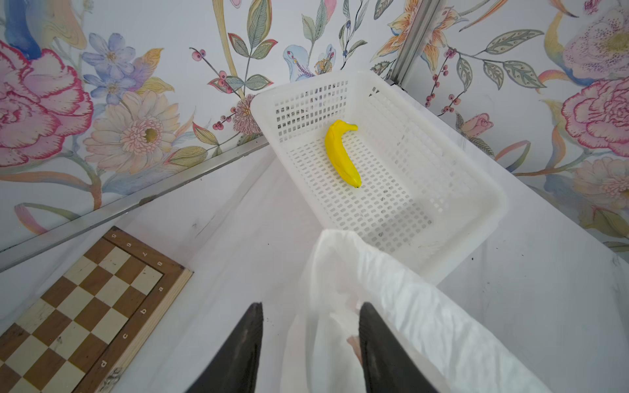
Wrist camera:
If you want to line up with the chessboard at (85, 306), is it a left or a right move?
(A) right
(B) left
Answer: (B) left
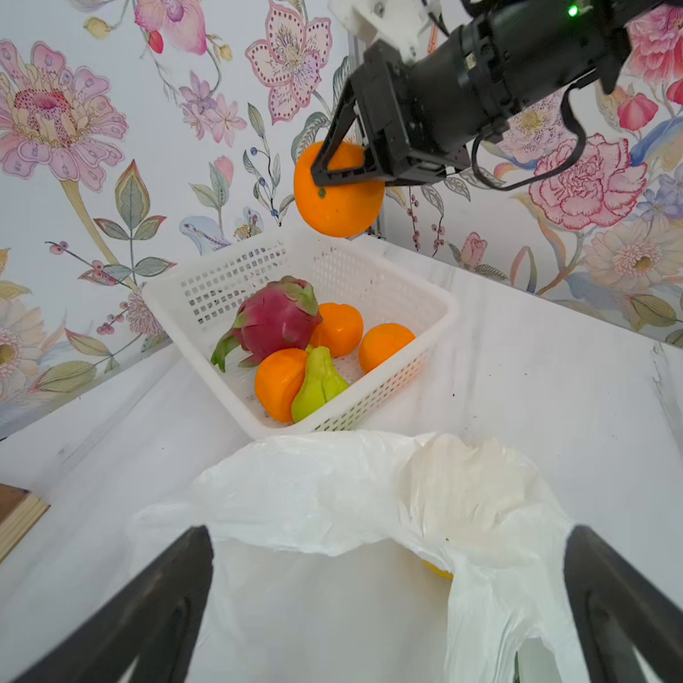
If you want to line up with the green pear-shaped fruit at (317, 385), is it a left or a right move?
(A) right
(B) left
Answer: (B) left
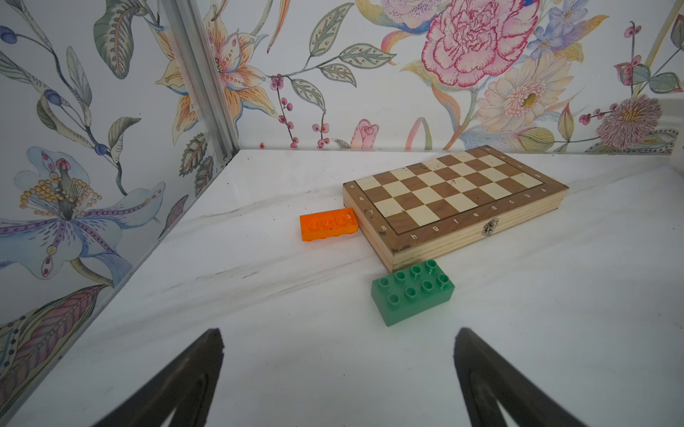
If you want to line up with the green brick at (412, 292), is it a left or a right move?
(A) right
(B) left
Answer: (A) right
